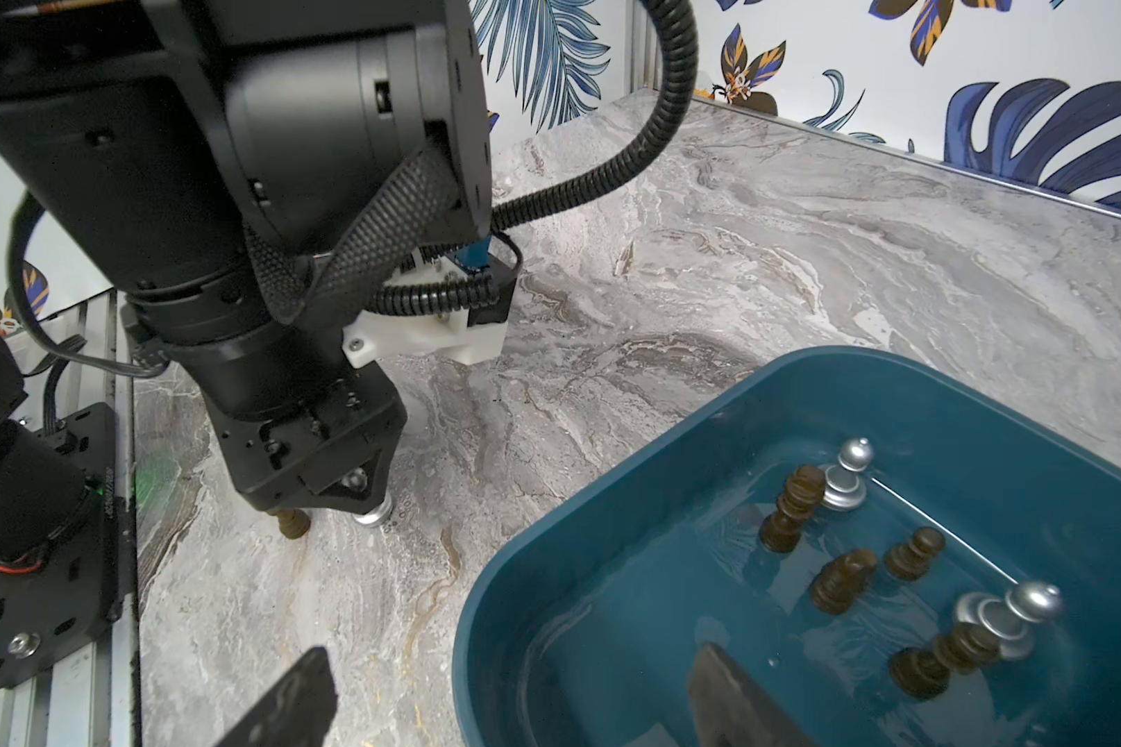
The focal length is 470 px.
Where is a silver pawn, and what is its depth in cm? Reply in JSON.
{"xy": [844, 496], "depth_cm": 23.7}
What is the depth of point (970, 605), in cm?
20.0
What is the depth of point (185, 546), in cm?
28.5
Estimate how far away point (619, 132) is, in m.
0.596
